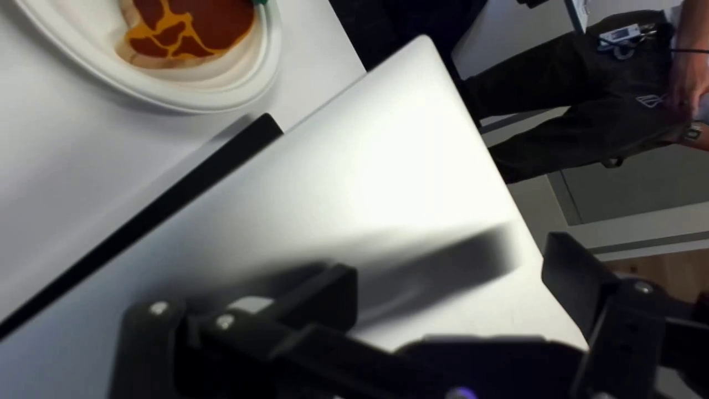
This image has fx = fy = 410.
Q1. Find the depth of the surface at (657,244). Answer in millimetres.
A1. About 2019 mm from the camera.

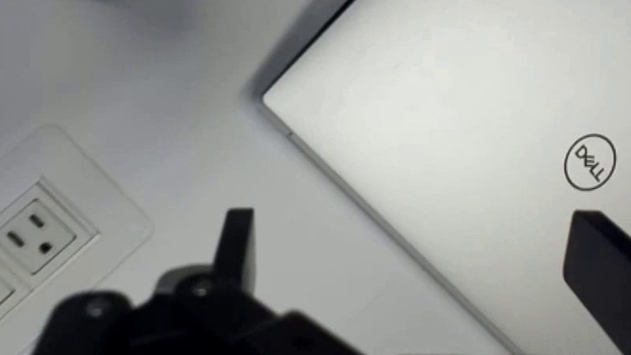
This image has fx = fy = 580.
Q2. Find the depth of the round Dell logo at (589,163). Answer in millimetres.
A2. About 383 mm from the camera.

